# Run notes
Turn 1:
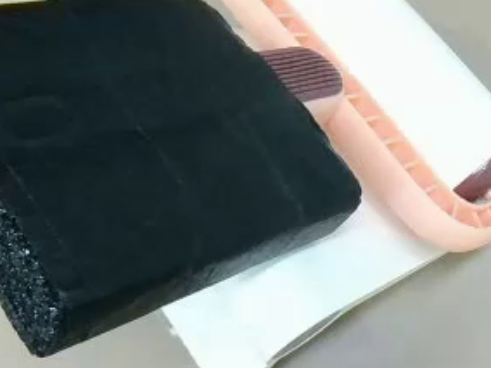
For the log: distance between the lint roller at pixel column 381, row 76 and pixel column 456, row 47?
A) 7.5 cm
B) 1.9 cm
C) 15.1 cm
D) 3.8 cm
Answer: A)
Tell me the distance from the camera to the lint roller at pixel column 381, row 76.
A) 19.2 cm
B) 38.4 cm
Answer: A)
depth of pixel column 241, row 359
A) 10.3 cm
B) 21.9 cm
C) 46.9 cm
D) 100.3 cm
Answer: B)
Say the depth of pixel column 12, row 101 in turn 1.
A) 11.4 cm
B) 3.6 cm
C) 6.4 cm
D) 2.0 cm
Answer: A)
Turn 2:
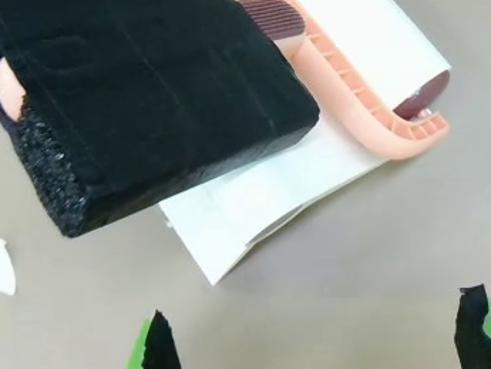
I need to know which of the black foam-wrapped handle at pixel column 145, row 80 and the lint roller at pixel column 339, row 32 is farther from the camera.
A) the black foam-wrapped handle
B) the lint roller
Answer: B)
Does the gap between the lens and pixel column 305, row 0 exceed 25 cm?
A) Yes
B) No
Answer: B)
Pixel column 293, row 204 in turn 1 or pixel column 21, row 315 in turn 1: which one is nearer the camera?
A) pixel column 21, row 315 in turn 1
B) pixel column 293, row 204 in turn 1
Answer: A)
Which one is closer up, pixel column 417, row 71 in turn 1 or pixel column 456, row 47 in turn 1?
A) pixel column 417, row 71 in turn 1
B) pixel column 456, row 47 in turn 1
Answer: A)
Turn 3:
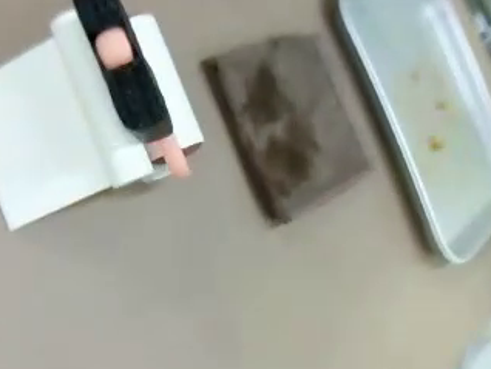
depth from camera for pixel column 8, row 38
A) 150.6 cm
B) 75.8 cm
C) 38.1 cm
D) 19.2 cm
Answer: C)
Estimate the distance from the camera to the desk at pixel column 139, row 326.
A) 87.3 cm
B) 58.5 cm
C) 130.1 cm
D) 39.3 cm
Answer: D)
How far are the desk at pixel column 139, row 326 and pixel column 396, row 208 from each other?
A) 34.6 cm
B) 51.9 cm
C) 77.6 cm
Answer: A)
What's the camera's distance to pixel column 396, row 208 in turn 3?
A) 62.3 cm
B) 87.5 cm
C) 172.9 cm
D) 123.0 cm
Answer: A)
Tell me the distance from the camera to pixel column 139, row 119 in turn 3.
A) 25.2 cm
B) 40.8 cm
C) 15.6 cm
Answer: A)
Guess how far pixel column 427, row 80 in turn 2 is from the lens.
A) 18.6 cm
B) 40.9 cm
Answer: A)
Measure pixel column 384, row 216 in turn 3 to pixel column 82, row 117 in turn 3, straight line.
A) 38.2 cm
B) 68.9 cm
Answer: A)
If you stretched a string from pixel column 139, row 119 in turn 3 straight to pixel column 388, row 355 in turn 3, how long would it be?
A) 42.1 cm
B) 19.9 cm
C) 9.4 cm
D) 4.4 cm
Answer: A)
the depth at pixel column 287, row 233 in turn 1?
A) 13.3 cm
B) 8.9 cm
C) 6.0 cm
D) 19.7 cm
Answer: A)
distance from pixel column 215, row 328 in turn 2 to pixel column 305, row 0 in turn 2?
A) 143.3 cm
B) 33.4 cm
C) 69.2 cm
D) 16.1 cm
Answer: D)
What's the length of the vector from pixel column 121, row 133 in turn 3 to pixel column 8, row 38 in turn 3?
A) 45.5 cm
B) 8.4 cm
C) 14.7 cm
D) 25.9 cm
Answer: C)
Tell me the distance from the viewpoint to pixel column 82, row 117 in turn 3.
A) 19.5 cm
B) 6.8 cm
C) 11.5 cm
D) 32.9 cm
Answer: D)
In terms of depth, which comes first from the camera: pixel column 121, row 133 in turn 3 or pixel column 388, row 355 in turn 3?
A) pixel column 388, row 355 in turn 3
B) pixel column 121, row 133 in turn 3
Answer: B)
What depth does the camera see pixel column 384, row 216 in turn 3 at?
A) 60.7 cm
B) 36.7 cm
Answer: A)
